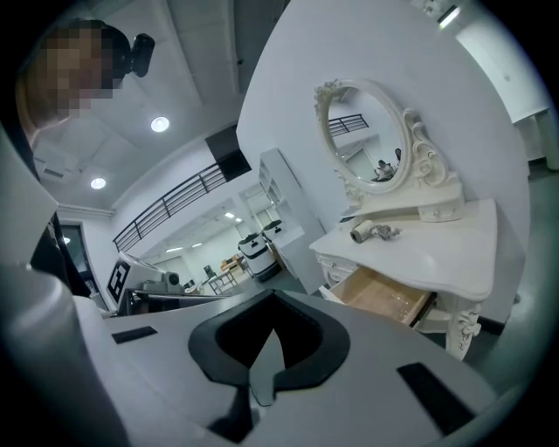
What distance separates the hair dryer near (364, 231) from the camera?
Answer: 22.5 in
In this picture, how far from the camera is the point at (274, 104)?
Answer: 43.3 in
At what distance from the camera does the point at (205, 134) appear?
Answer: 143.5 in
